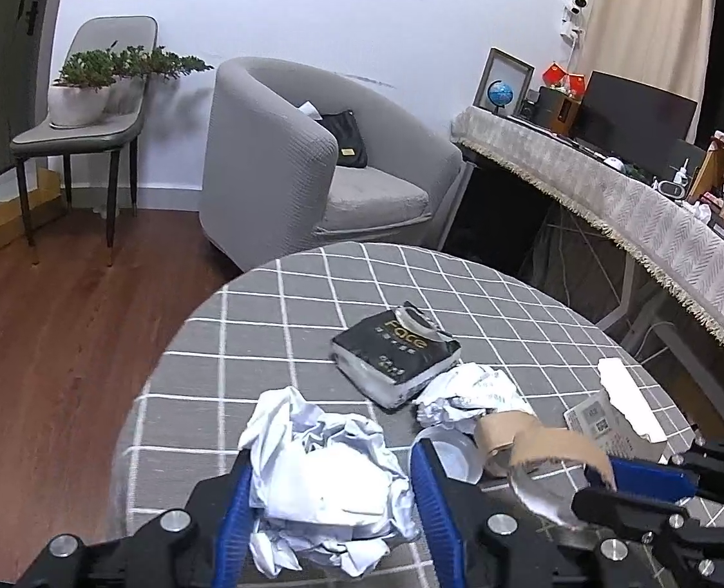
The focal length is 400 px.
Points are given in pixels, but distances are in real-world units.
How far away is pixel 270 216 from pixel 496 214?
106.8cm

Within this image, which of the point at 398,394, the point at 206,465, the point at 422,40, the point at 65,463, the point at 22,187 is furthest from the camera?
the point at 422,40

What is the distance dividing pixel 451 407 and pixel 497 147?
1.431 metres

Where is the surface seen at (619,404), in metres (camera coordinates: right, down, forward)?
(0.155, 0.059, 0.192)

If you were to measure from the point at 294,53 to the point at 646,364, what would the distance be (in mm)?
1637

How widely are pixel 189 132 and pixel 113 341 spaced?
3.081 feet

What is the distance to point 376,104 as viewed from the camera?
133.8 cm

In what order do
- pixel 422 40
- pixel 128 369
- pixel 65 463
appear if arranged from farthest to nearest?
pixel 422 40 > pixel 128 369 > pixel 65 463

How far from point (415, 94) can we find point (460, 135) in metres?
0.265

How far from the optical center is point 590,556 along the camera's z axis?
2.40 inches

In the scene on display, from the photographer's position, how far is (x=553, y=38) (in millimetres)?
1432

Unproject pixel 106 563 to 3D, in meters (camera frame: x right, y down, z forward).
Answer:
(-0.054, 0.055, 0.055)

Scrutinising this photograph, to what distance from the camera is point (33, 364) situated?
69.9cm

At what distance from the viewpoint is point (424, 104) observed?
5.087ft

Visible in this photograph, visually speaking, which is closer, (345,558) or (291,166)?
(345,558)

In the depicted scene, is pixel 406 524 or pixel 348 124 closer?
pixel 406 524

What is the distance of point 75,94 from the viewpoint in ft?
2.803

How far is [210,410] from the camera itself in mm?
182

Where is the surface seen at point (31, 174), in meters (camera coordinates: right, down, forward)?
(-1.400, -0.586, 1.209)

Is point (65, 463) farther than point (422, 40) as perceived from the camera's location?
No

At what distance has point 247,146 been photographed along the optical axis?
2.997ft

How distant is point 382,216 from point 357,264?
79.7cm

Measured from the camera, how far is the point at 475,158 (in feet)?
4.918
